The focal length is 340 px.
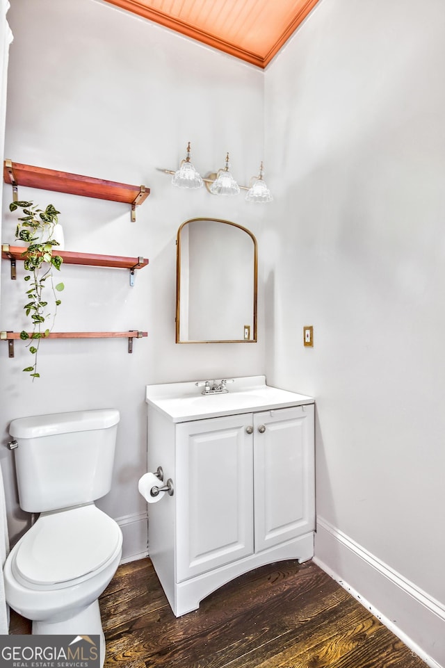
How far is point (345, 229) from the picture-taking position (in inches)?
64.5

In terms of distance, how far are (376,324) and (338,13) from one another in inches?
63.2

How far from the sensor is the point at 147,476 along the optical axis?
5.06 ft

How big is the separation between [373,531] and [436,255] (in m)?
1.19

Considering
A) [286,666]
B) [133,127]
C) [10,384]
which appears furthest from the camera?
[133,127]

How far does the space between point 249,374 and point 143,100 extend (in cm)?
174

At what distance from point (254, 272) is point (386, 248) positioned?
0.90 meters

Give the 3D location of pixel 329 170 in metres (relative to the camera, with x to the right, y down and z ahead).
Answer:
(0.55, -0.84, 1.73)

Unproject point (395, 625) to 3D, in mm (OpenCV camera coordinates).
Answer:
(699, 1174, 1351)

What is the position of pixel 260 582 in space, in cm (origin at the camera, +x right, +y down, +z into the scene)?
(19, 122, 164)

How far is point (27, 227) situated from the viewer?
62.7 inches

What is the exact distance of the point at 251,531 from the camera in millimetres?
1600

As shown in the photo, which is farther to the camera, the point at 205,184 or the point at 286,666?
the point at 205,184

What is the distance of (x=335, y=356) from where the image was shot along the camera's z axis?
1.69 metres

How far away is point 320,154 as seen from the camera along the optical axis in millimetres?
1792

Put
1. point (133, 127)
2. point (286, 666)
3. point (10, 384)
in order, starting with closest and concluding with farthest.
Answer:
point (286, 666), point (10, 384), point (133, 127)

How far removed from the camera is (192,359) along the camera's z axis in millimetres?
2029

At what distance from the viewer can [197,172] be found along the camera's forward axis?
198 cm

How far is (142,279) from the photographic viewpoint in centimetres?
187

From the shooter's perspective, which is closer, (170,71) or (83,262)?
(83,262)

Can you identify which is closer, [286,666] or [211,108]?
[286,666]

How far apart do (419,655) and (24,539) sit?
5.10ft

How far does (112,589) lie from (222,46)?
10.3ft
